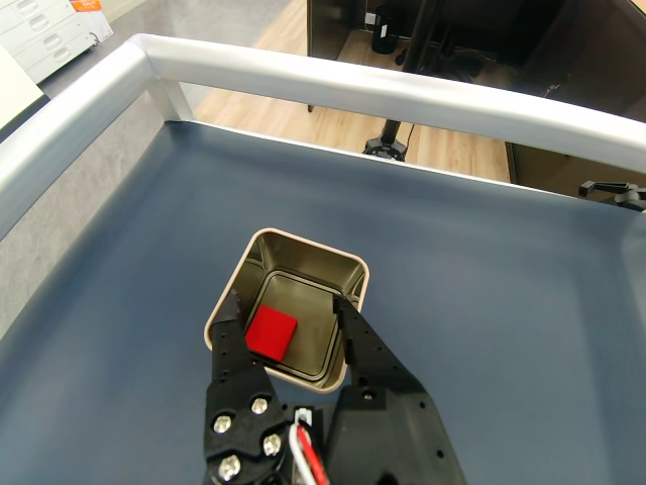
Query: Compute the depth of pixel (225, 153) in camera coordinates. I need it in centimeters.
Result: about 36.9 centimeters
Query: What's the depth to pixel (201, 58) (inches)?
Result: about 11.1 inches
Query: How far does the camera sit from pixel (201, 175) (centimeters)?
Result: about 34.9 centimeters
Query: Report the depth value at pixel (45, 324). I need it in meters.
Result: about 0.253 meters
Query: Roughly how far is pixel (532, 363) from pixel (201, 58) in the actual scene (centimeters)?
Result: about 46.5 centimeters
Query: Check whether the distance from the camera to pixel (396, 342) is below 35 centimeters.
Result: yes
